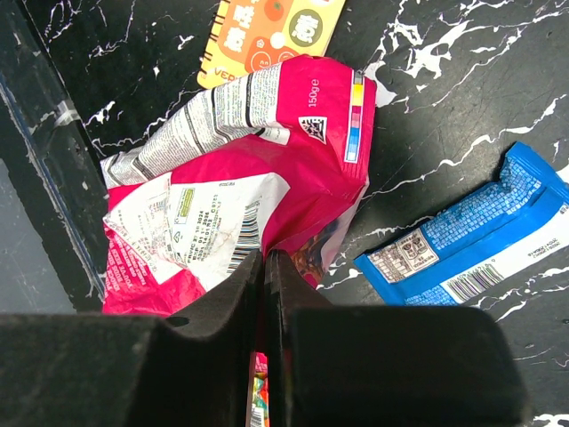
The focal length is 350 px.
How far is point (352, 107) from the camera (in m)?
0.177
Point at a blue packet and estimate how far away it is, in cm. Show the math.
Pixel: (510, 224)
Opposite edges: (449, 208), (501, 281)
Size in pixels = √((501 - 449)² + (281 - 208)²) = 90 px
Physical size ≈ 5.1 cm
Depth = focal length × physical size / size in pixels = 350 × 5.1 / 90 = 19.8 cm
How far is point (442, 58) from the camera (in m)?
0.204
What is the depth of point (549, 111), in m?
0.192
